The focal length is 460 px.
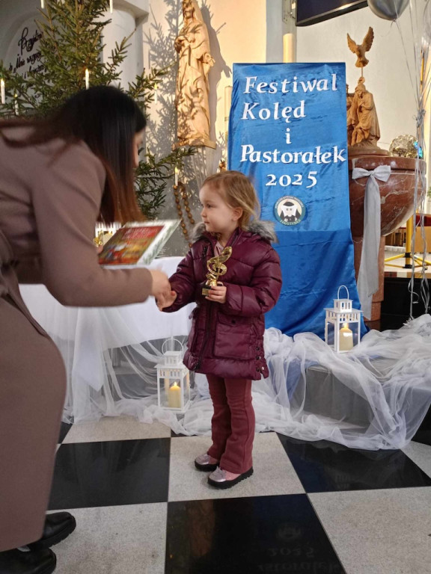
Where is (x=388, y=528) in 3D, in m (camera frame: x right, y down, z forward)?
(0.52, 0.72, 1.37)

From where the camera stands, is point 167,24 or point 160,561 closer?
point 160,561

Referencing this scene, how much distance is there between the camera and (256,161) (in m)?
2.88

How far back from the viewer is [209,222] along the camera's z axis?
1.67m

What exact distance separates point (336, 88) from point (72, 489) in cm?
261

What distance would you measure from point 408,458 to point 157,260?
1480mm

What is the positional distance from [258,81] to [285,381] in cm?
187

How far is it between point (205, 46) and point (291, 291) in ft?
9.86

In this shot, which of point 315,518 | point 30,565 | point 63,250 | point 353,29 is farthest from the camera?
point 353,29

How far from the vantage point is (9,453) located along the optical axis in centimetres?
92

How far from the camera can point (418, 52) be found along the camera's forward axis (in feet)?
9.18

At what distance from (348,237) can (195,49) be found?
2.87 m

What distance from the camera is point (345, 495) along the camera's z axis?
155 centimetres

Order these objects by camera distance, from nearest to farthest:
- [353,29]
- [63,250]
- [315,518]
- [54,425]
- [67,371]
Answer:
[63,250] → [54,425] → [315,518] → [67,371] → [353,29]

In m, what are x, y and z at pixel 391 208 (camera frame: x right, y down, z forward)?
(1.20, -0.53, 3.13)

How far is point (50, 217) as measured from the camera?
2.74ft

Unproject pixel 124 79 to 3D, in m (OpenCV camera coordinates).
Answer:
(-0.92, -2.11, 4.69)

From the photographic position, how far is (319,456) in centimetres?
181

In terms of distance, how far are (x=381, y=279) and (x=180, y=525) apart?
8.21 feet

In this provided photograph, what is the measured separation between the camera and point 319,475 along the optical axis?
1.67 m

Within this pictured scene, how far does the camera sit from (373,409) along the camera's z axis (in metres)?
1.95

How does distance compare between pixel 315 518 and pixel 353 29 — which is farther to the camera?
pixel 353 29

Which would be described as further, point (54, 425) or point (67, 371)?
point (67, 371)
